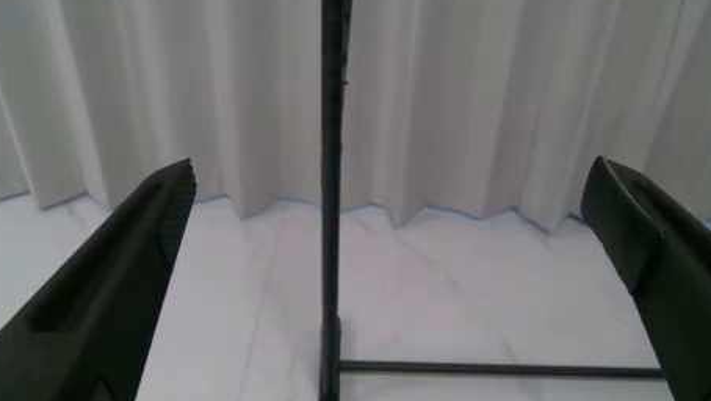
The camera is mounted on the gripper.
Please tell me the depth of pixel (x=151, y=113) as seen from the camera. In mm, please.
1313
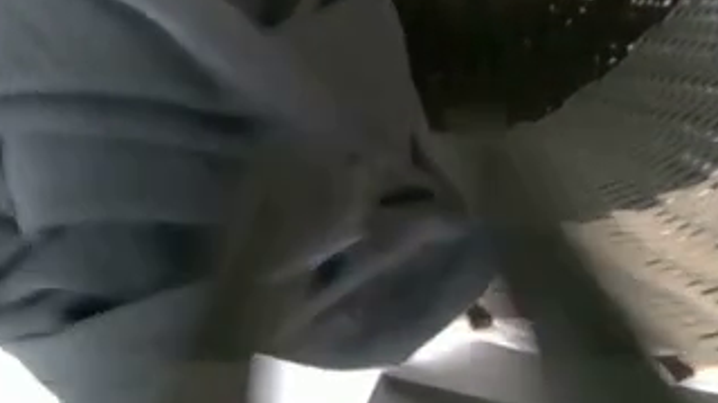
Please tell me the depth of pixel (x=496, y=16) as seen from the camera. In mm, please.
626
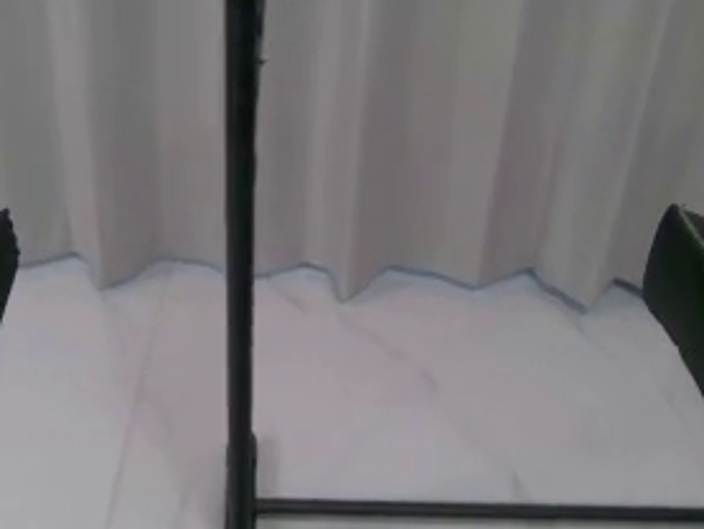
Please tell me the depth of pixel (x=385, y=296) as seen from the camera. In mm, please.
1461
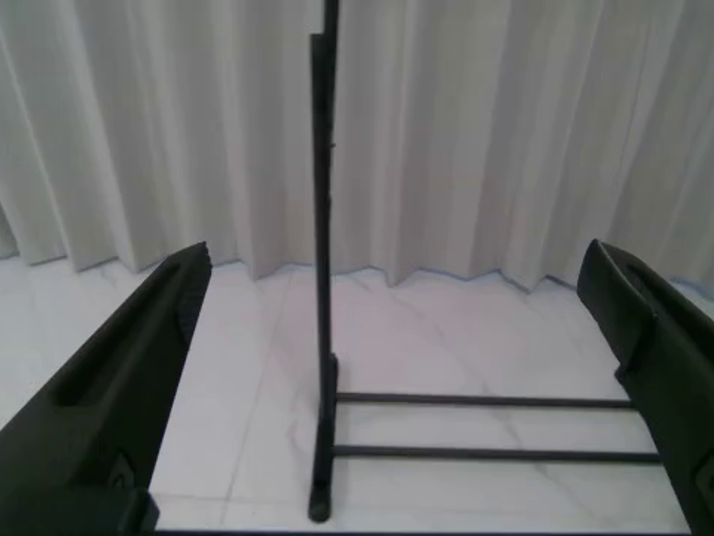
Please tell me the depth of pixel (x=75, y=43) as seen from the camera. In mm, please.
1186
